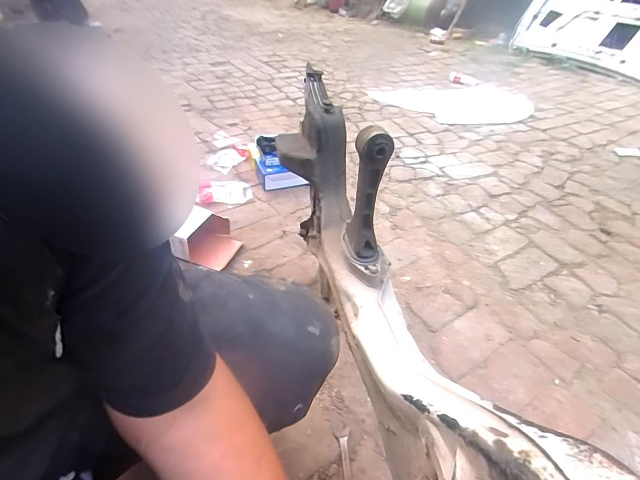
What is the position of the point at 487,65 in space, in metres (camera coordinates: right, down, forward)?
(1.208, -1.264, 2.355)

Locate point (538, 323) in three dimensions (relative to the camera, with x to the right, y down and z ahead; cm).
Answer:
(58.1, 22.2, 86.6)

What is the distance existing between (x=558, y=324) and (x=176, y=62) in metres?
2.735

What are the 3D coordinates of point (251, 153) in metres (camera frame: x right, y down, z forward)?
(-0.307, -0.388, 1.453)

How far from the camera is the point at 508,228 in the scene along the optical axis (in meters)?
1.134

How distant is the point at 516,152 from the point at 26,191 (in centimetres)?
172.2

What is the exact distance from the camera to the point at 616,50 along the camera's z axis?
2029 mm

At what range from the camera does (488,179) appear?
4.436 feet

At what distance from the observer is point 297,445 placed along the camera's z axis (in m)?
0.627

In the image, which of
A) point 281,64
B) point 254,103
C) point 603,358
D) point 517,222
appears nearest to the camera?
point 603,358

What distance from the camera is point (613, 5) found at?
184.9cm

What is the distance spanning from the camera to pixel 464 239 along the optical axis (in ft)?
3.615

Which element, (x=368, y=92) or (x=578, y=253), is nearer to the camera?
(x=578, y=253)

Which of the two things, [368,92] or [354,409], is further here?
[368,92]

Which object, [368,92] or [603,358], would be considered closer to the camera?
[603,358]

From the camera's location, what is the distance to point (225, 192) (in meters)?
1.258

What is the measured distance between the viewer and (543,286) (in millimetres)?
955

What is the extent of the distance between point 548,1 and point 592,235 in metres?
1.768

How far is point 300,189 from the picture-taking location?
4.288 ft

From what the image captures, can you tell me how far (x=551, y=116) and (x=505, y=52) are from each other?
845 mm

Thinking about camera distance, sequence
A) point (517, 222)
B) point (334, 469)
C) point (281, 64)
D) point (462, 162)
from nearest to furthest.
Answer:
point (334, 469)
point (517, 222)
point (462, 162)
point (281, 64)

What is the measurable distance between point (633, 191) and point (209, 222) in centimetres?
159.4

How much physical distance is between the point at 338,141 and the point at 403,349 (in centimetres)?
39.9
